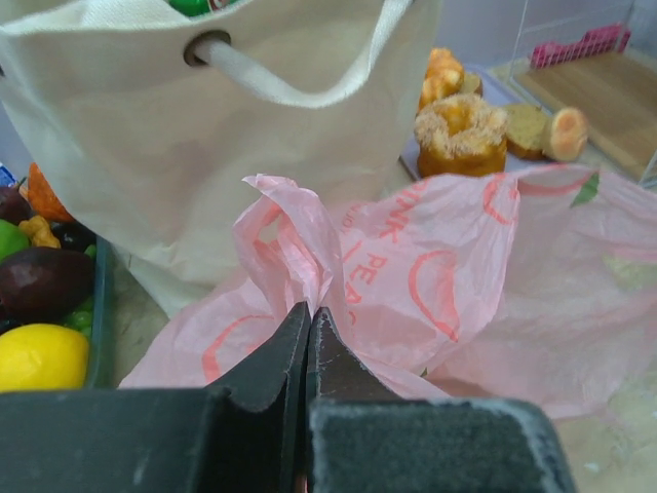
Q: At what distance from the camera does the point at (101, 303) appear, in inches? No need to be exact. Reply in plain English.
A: The scene depth at the point at (101, 303) is 16 inches.
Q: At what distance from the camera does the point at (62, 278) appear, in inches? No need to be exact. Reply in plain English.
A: The scene depth at the point at (62, 278) is 16 inches.
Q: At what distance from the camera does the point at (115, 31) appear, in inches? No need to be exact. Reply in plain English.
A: The scene depth at the point at (115, 31) is 7 inches.
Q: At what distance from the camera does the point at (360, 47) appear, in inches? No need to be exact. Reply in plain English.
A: The scene depth at the point at (360, 47) is 10 inches.
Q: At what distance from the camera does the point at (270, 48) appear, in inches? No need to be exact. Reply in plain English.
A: The scene depth at the point at (270, 48) is 9 inches.
